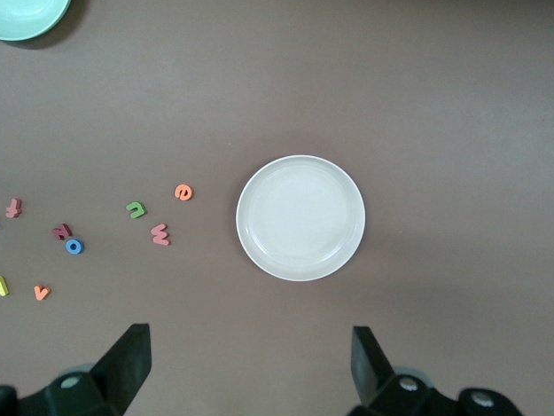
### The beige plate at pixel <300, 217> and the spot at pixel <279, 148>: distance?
Approximately 11.4 cm.

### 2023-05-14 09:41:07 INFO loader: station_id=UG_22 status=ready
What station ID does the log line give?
The station ID is UG_22.

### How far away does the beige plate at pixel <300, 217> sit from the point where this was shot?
About 54.8 cm.

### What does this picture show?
It shows a plain grey-brown surface with dishes and some small colourful letter-shaped pieces scattered on the left.

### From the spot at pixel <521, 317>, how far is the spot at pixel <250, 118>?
Looks like 55.8 cm.

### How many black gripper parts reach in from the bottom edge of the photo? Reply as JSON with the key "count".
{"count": 2}

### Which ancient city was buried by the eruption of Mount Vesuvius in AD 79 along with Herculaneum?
Pompeii was buried by that eruption.

